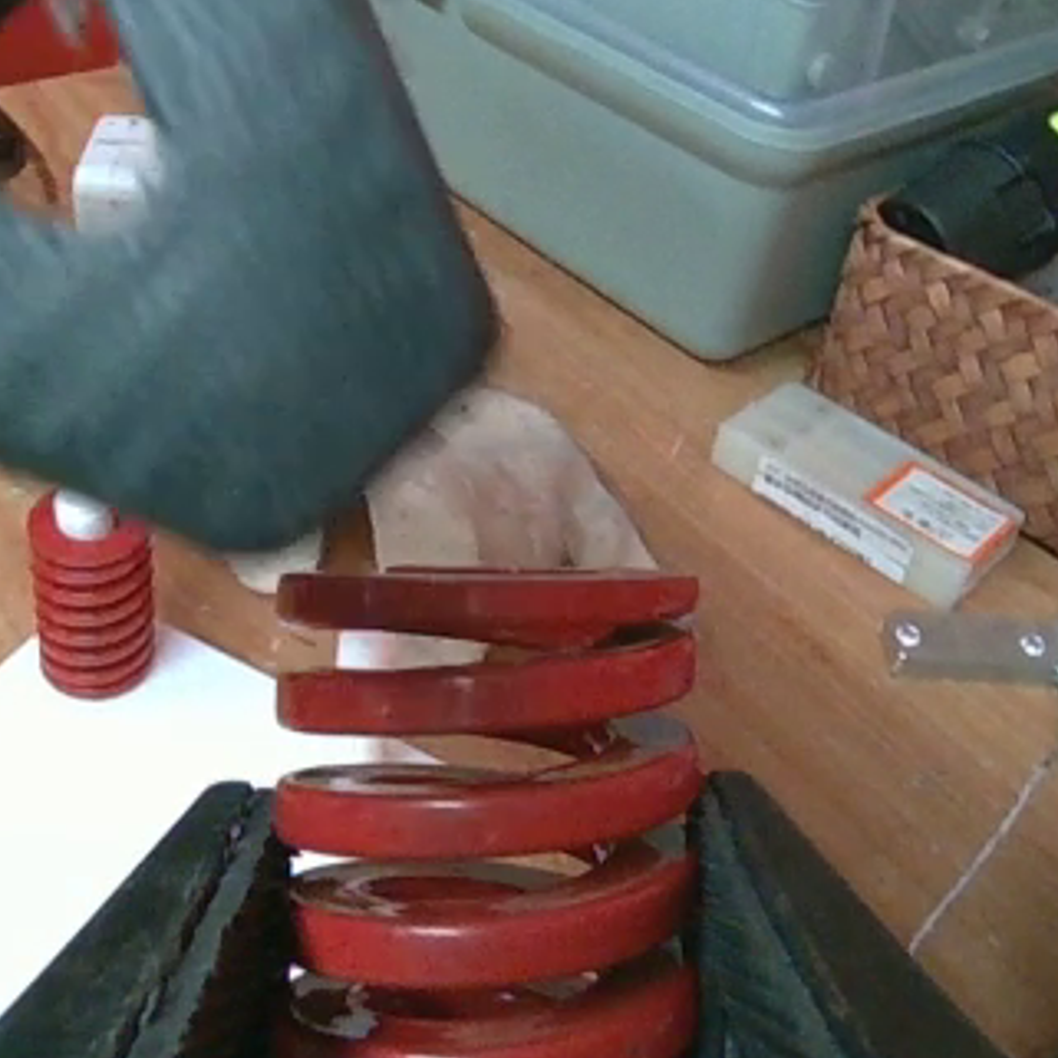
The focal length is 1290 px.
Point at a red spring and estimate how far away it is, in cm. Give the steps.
Location: (482, 1036)
Opposite edges: (298, 881), (690, 881)
Apparent span = 690 - 298 = 392 px
Real span ≈ 2.5 cm
Distance = focal length · real span / apparent span = 1290 · 2.5 / 392 = 8.2 cm
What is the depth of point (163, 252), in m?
0.05
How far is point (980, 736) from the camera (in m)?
0.37
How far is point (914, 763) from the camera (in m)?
0.36
